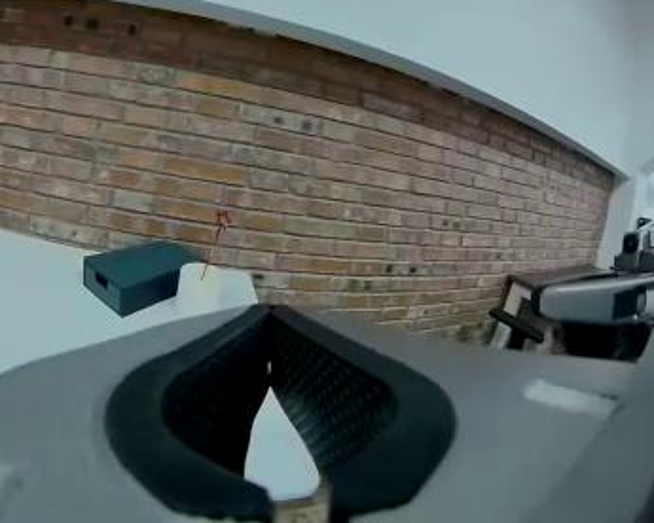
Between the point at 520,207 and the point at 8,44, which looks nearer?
the point at 8,44

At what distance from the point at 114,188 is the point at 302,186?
0.522 m

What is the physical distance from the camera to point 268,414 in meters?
0.439

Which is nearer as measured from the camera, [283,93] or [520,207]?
[283,93]

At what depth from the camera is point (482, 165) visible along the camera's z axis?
1.064m

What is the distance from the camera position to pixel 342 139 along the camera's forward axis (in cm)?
79.2

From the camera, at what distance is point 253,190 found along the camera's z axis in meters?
0.744

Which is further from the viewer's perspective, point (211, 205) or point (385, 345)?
point (211, 205)

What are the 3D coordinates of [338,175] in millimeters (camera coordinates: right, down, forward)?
(39, -251, 829)

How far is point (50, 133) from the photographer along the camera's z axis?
46.6cm

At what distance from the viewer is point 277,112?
0.689 metres

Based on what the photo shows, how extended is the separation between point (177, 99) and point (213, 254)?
44.1 cm

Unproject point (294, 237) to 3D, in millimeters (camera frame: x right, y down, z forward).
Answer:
(-93, -68, 847)

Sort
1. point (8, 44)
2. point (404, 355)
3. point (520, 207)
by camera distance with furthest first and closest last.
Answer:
1. point (520, 207)
2. point (8, 44)
3. point (404, 355)

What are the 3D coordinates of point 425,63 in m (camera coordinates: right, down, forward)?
(0.303, -0.520, 0.669)

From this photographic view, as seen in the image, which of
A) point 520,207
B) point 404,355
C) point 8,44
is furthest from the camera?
point 520,207

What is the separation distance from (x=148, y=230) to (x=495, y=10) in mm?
1340

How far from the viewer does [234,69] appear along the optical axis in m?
0.597

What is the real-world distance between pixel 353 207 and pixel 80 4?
0.998m

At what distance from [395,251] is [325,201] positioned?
1.068 feet

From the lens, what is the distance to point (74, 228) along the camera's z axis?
0.588 metres

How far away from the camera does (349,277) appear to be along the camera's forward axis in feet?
3.208

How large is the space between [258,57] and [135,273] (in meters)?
0.623
